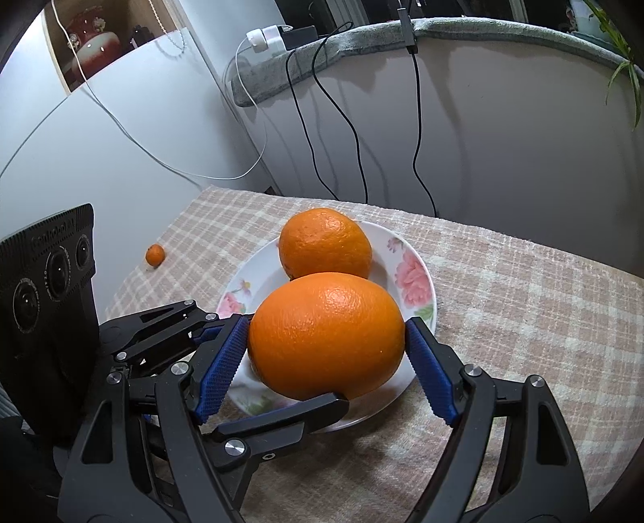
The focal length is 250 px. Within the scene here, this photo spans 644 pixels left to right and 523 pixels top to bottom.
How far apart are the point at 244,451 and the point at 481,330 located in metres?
0.17

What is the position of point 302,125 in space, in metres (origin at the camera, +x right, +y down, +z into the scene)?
(-0.043, -0.261, 0.454)

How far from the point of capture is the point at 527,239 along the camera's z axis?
33.6 centimetres

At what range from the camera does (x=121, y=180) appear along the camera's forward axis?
1.169 ft

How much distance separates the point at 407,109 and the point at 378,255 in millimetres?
261

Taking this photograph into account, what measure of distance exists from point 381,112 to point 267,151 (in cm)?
33.6

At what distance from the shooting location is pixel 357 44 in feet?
0.82

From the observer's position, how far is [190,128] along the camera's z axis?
0.45m

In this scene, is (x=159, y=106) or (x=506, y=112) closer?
(x=506, y=112)

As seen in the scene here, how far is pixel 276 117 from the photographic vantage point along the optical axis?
1.544 ft

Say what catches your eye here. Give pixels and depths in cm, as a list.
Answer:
- small fruit (155,254): 36.3 cm
- plate (419,298): 15.6 cm

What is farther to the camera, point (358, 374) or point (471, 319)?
point (471, 319)

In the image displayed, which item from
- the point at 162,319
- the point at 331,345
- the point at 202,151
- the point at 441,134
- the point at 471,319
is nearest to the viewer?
the point at 331,345

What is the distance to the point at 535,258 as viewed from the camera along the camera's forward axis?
0.16 meters

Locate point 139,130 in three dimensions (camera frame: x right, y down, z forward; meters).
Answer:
(-0.377, -0.252, 0.353)

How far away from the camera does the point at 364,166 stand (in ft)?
1.50

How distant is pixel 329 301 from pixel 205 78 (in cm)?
60.8

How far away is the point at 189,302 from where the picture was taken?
5.84 inches
